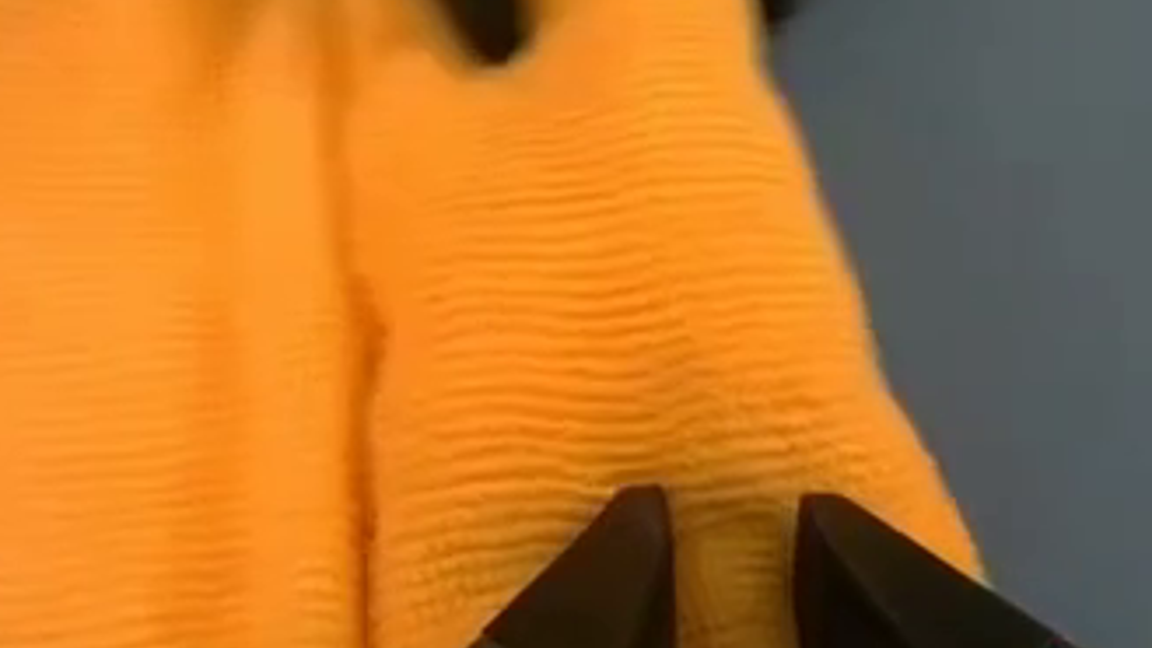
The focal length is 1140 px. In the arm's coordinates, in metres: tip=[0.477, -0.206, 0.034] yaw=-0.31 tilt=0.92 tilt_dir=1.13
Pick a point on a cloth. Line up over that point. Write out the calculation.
Cloth: at (110, 324)
Spot straight below the gripper: (734, 550)
Error right in the picture ≈ -0.068 m
Error up in the picture ≈ 0.029 m
Picture right, in the arm's axes = (cos(yaw), sin(yaw)) = (cos(-0.31), sin(-0.31)) = (0.952, -0.305)
Picture up, in the arm's axes = (-sin(yaw), cos(yaw)) = (0.305, 0.952)
Move = error right × picture right + error up × picture up = -0.068 × (0.952, -0.305) + 0.029 × (0.305, 0.952) = (-0.056, 0.048) m
Target = tip + move = (0.477, -0.206) + (-0.056, 0.048) = (0.421, -0.158) m
Length of the move = √((-0.056)² + 0.048²) = 0.074 m
Lined up before moving (within 0.02 m)? 0.074 ≥ 0.02, so no
